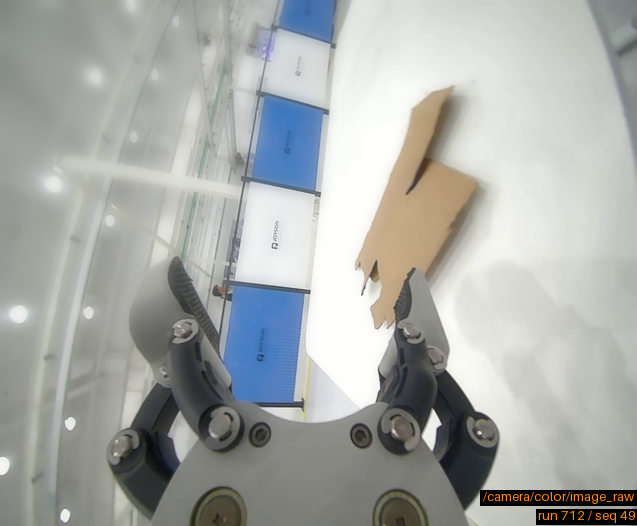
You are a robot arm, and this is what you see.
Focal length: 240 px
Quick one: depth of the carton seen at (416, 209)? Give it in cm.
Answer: 22.8 cm.
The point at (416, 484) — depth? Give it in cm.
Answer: 5.0 cm.
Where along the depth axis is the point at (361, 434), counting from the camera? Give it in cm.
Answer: 6.1 cm.
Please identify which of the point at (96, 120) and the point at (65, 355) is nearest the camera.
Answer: The point at (65, 355).
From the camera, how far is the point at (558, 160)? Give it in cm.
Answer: 12.5 cm.
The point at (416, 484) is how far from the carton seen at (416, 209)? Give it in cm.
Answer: 22.1 cm.
